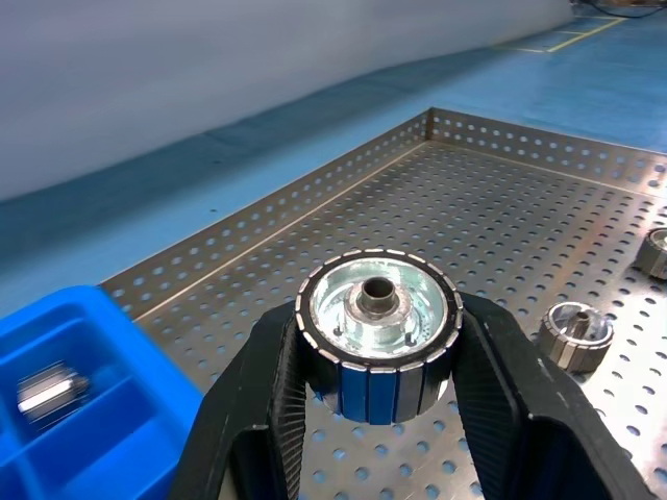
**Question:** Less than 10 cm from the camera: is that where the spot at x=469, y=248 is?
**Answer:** no

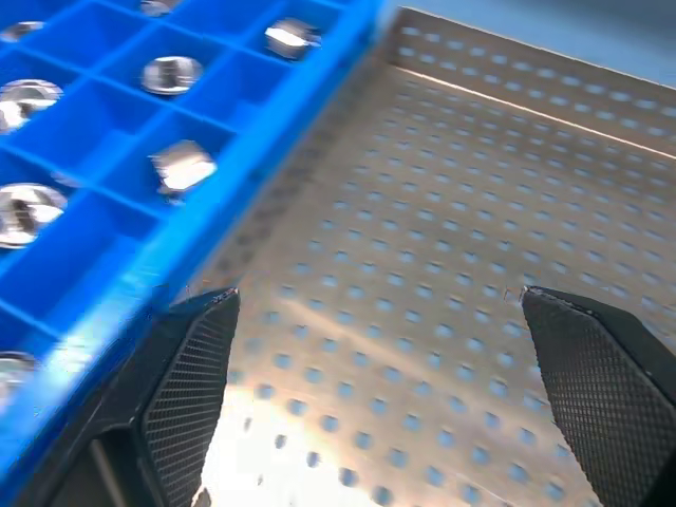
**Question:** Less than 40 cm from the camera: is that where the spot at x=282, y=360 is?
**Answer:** yes

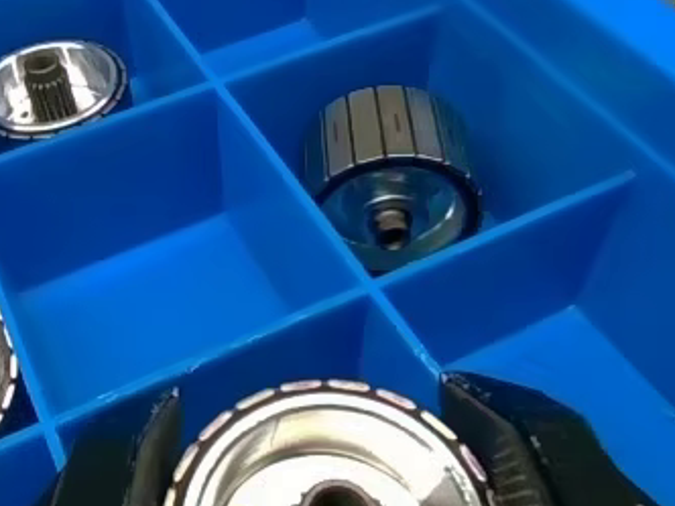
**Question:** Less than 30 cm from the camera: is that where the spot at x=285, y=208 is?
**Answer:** yes

